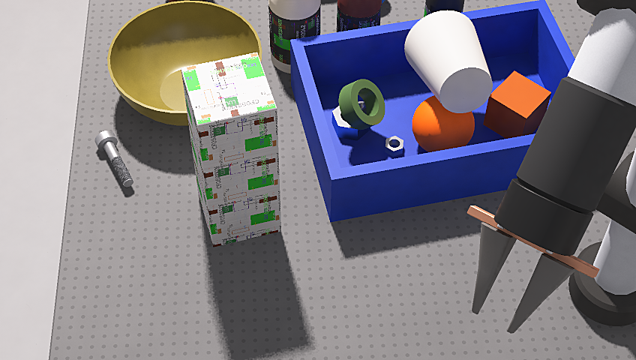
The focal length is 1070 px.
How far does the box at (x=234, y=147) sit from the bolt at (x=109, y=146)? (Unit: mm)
about 233 mm
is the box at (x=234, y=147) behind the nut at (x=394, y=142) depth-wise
no
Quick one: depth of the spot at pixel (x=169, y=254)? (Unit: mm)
about 1111 mm
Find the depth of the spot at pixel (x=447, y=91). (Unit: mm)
about 1101 mm
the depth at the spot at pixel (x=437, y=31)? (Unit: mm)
about 1131 mm
